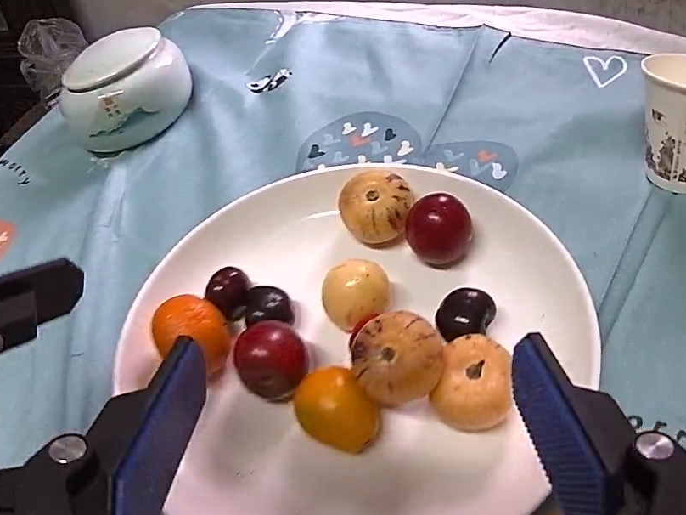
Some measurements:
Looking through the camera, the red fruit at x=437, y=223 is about 0.291m away.
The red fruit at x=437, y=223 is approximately 0.038m in width.
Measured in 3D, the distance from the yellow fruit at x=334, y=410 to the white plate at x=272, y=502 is 0.058m.
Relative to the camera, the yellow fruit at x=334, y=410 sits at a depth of 0.219m.
